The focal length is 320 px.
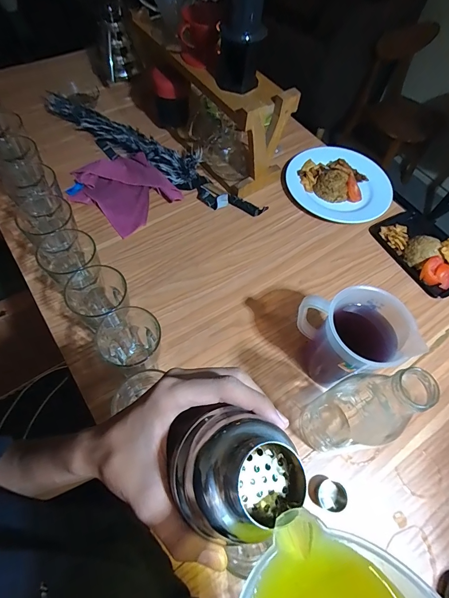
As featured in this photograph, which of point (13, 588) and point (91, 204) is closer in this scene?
point (13, 588)

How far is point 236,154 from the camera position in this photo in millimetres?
758

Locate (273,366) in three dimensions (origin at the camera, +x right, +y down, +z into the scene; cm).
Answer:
(8.8, 11.9, 57.6)

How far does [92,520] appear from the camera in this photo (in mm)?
348

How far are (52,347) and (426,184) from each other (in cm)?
262.9

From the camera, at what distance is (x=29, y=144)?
2.221ft

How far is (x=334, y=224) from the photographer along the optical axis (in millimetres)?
753

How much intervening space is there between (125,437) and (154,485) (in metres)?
0.04

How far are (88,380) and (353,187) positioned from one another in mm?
701

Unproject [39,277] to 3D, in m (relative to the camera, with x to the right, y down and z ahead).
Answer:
(-0.354, -0.041, 0.621)

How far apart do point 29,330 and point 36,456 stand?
0.98 meters

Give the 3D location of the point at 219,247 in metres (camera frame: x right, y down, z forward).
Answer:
(-0.010, -0.110, 0.698)

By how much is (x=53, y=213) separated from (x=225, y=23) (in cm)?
43.8

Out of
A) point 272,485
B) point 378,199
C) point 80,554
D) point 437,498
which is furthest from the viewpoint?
point 378,199

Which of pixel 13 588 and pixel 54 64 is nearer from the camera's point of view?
pixel 13 588

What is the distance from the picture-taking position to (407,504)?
48.6 centimetres

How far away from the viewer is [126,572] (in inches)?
13.12

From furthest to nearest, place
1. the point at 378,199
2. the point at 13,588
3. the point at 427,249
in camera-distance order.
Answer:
the point at 378,199
the point at 427,249
the point at 13,588

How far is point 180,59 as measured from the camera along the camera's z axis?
68.9cm

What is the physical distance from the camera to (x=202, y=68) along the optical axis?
2.212 feet

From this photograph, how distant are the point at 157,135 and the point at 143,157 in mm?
129

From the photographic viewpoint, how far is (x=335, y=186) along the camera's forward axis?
0.76 metres

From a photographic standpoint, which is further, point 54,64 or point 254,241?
point 54,64
